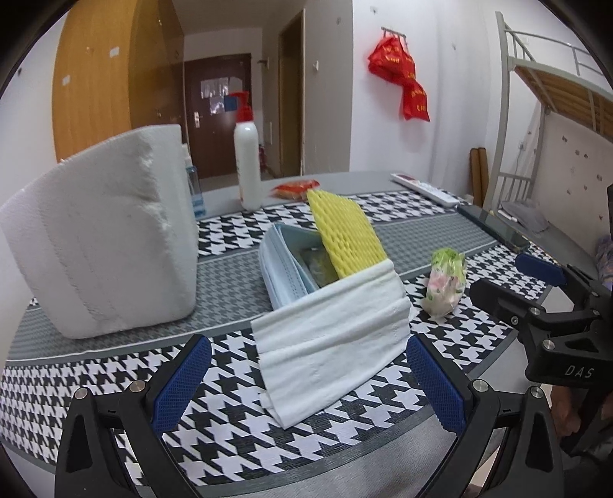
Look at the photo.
From this vantage point, how far off is the spot at column 122, row 161? Reply in plain English.
The spot at column 122, row 161 has a depth from the camera of 10.2 cm.
What's the range from the camera to the spot at column 303, row 166? Reply in plain English.
Looking through the camera, the spot at column 303, row 166 is about 208.7 cm away.
Estimate the camera's range to the spot at column 269, row 333. Reply in plain English.
Looking through the camera, the spot at column 269, row 333 is about 15.3 cm away.
distance from camera to the spot at column 182, row 326? Reply in plain English.
The distance between the lens and the spot at column 182, row 326 is 18.4 cm.
Can you see whether the spot at column 292, row 78 or the spot at column 429, row 238 is farther from the camera? Reply in plain English.
Between the spot at column 292, row 78 and the spot at column 429, row 238, the one lying at greater depth is the spot at column 292, row 78.
